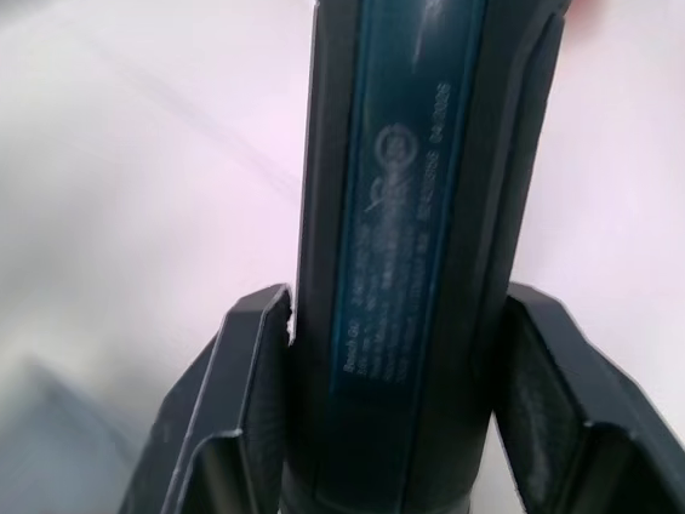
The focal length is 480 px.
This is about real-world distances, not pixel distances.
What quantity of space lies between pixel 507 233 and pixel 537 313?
0.53 inches

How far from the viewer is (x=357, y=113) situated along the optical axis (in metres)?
0.063

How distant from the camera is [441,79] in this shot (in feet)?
0.193

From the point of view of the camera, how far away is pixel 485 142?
61 millimetres

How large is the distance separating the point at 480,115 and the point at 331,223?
2.4cm

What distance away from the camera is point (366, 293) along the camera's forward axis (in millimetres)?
66

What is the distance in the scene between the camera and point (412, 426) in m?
0.073

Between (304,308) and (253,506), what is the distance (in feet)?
0.094

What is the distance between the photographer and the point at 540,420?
68mm

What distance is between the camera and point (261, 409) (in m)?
0.065

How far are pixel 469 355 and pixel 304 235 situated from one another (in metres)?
0.031

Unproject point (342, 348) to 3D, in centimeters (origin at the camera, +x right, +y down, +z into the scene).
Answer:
(0.0, 1.3, 6.9)

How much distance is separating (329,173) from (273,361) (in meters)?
0.029

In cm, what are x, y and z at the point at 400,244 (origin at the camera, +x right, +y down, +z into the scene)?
(0.8, -0.2, 6.3)

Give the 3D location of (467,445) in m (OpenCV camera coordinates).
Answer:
(0.020, 0.031, 0.077)

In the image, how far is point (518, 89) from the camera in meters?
0.061

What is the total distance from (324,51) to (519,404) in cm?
6.0

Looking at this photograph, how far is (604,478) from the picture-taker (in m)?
0.060
